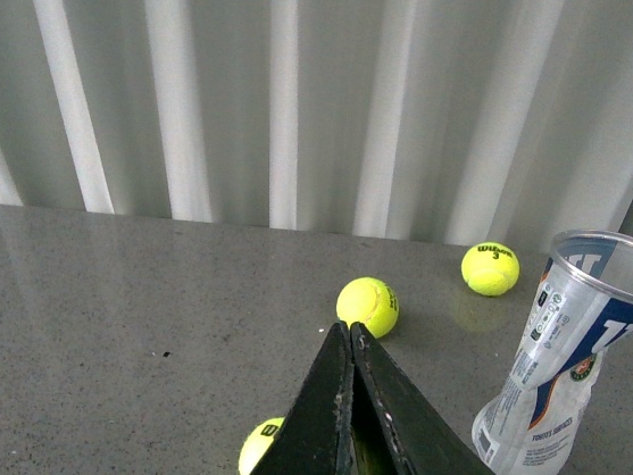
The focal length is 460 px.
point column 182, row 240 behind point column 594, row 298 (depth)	39.5 centimetres
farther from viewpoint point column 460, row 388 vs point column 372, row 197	Point column 372, row 197
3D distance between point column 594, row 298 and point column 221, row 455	29.8 centimetres
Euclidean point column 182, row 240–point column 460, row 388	42.4 centimetres
